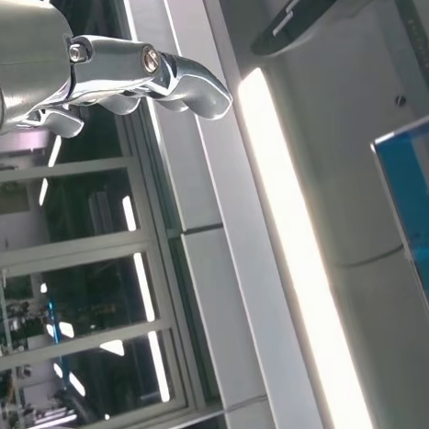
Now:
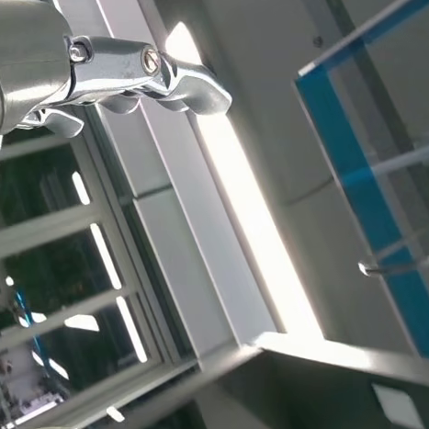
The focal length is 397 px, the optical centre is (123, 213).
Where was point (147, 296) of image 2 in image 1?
[180, 334]
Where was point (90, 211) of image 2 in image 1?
[136, 239]
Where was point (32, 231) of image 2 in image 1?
[76, 248]
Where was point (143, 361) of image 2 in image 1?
[166, 400]
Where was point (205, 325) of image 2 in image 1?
[236, 375]
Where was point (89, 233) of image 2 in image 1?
[131, 261]
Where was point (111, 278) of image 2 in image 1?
[146, 310]
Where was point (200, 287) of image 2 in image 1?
[237, 334]
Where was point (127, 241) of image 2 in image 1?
[168, 273]
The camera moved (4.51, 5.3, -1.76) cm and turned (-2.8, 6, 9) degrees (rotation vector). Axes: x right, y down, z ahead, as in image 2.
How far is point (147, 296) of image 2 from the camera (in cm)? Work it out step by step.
Match in image 1: (180, 334)
Lens distortion: small
Without the rotation = (180, 334) rotated by (2.8, -6, -9) degrees = (154, 305)
Disparity in y = 305 - 296 = 9 px, too small to triangulate
Depth ≈ 267.7 cm
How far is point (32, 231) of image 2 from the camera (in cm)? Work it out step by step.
Match in image 1: (76, 248)
Lens distortion: small
Without the rotation = (76, 248) rotated by (2.8, -6, -9) degrees = (38, 239)
Disparity in y = 239 - 231 = 8 px, too small to triangulate
Depth ≈ 258.8 cm
